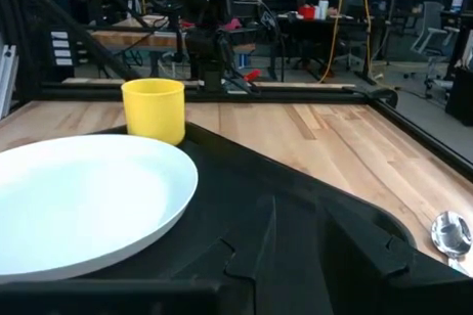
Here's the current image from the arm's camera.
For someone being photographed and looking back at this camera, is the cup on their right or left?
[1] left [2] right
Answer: [2]
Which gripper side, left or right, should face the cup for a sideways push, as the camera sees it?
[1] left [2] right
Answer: [1]
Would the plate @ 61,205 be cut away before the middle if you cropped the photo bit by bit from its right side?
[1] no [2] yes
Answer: [1]
